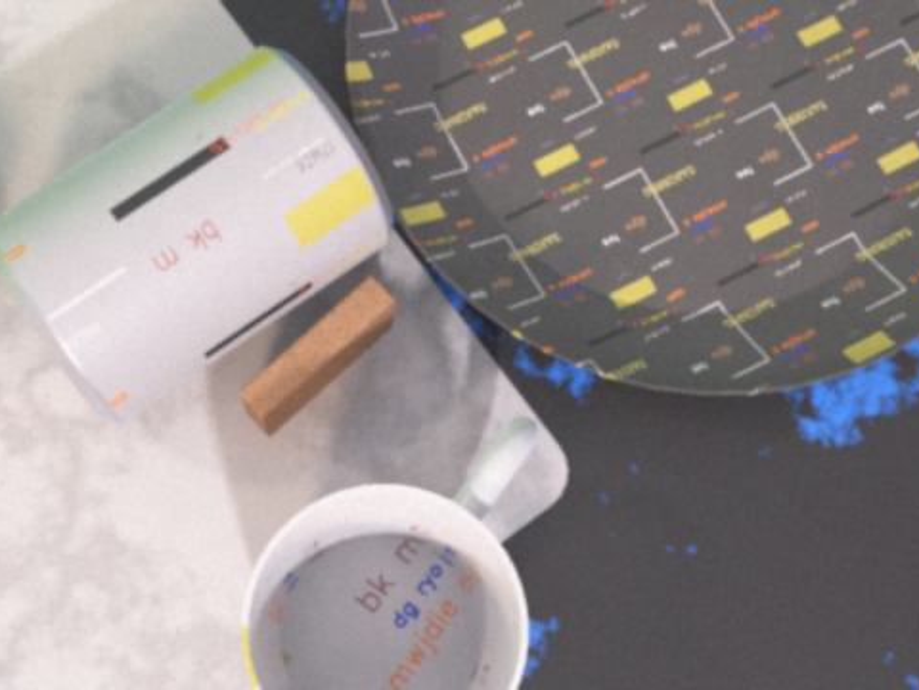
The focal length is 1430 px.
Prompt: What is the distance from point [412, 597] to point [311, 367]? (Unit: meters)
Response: 0.081

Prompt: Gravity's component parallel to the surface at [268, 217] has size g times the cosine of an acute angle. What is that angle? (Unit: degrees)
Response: 59

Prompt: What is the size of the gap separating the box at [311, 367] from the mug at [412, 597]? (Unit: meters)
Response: 0.038

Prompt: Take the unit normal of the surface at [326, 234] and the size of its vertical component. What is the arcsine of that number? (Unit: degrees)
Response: 34

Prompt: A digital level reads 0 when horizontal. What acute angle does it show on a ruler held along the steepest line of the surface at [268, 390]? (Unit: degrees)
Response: 0

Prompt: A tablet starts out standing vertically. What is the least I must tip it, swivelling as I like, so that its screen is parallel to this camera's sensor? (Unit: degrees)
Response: 76

